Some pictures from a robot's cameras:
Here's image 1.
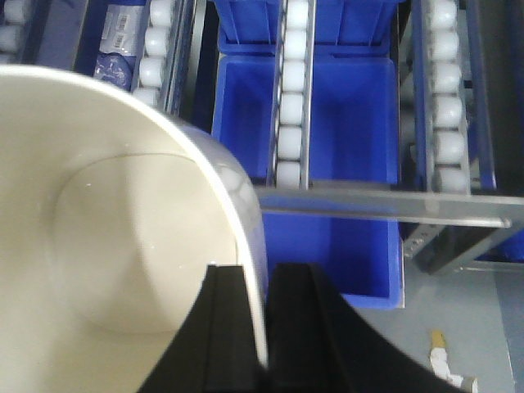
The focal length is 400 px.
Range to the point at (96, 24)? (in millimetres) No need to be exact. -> about 449mm
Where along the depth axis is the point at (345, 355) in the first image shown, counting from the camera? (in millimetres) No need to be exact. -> about 73mm
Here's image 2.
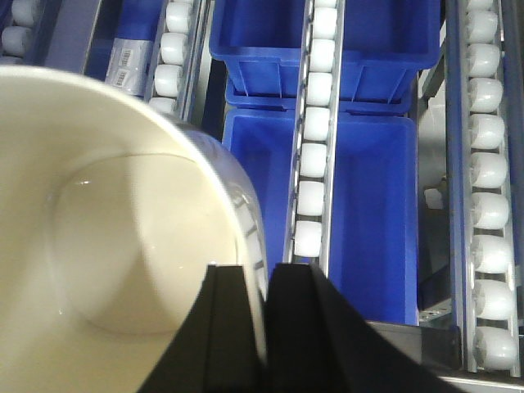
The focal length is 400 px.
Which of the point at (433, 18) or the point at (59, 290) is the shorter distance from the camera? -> the point at (59, 290)
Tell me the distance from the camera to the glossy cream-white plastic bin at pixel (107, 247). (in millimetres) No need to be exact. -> about 186mm
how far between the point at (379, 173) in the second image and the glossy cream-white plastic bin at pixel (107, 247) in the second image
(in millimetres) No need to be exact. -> about 680mm
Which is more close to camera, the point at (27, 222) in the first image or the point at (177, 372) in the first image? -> the point at (177, 372) in the first image
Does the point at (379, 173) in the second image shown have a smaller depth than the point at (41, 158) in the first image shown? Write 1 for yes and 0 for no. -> 0
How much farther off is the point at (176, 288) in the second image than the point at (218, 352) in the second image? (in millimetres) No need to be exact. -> about 105mm
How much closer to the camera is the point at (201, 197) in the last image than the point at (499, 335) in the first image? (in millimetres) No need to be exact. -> 861mm
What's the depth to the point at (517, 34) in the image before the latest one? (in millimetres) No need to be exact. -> about 408mm
